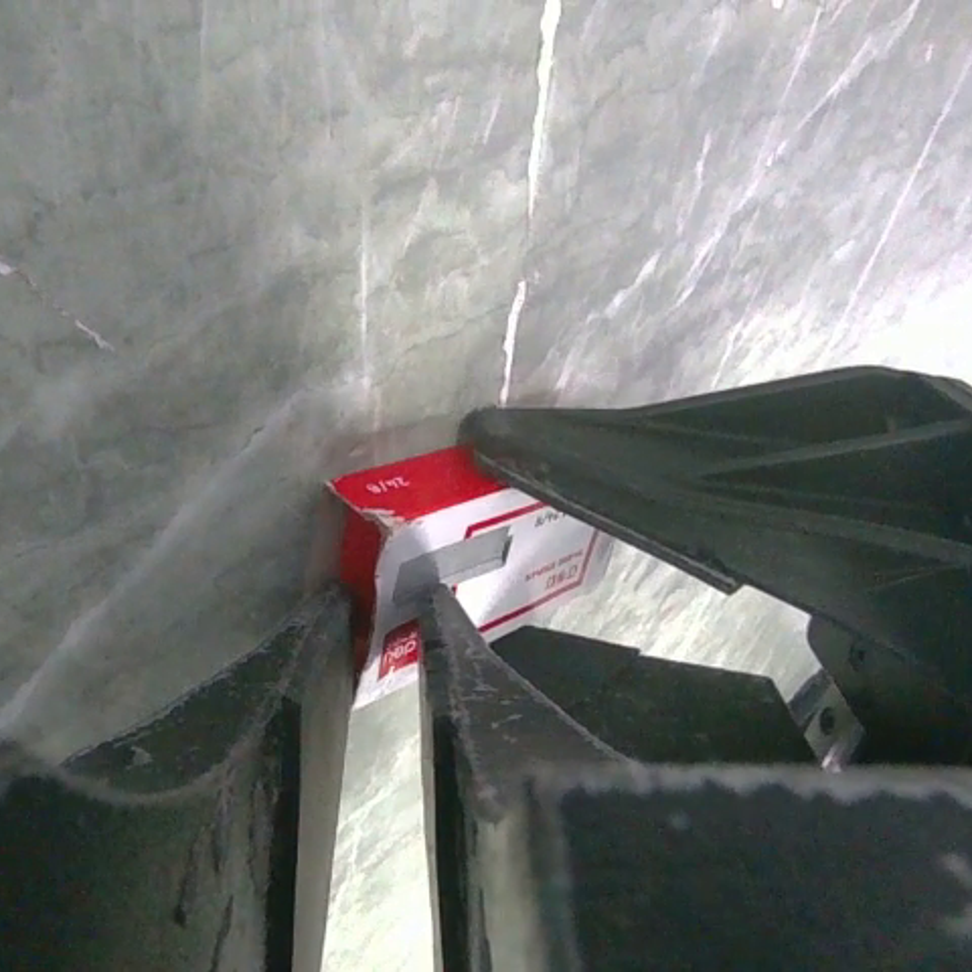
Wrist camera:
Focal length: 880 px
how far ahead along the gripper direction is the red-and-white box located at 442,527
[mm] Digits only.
5

